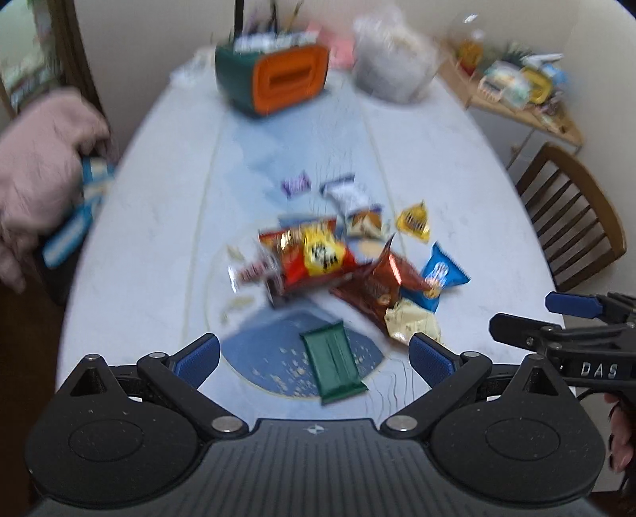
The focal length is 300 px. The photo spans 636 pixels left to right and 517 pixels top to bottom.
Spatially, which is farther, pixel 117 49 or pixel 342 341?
pixel 117 49

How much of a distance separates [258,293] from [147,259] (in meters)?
0.168

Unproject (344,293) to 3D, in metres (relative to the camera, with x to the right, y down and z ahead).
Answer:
(0.037, 0.035, 0.365)

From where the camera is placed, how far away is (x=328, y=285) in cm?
37.8

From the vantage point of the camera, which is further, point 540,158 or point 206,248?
point 540,158

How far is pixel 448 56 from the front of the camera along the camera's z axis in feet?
2.276

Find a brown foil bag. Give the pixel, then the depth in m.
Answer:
(381, 278), 0.328 m

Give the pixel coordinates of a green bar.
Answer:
(332, 367)

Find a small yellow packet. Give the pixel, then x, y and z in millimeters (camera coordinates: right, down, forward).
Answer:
(415, 221), at (149, -65, 416)

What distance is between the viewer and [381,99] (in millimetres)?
610

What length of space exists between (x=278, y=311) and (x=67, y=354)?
304 mm

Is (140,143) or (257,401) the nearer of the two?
(257,401)

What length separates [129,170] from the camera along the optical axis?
44.4 cm

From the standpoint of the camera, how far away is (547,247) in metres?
0.862

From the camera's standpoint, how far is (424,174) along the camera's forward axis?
506 millimetres

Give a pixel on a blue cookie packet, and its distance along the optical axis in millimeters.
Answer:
(441, 274), 359 millimeters

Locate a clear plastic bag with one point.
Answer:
[392,66]

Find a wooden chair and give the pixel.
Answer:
(572, 210)

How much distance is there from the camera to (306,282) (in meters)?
0.335

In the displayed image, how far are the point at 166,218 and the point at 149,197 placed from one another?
6.2cm

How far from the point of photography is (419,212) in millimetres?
411

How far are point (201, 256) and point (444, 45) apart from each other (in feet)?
3.188

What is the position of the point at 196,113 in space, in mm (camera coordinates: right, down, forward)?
(-249, -319, 534)
